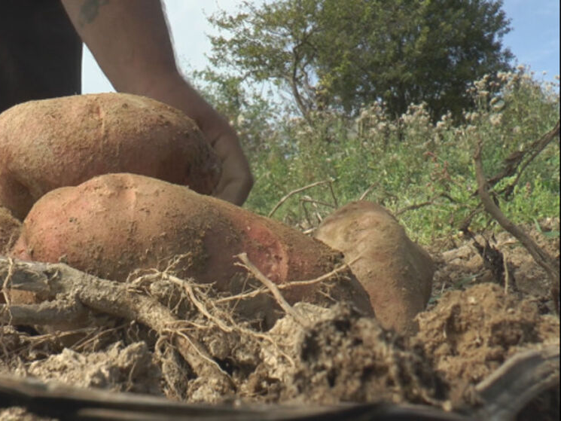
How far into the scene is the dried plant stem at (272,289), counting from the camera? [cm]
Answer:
About 58.8 centimetres.
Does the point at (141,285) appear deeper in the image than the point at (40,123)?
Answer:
no
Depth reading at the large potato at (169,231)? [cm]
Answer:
That's 62.9 centimetres.
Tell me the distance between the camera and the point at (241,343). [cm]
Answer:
Roughly 57.6 centimetres from the viewpoint.
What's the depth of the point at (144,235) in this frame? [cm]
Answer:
Looks like 62.8 centimetres.
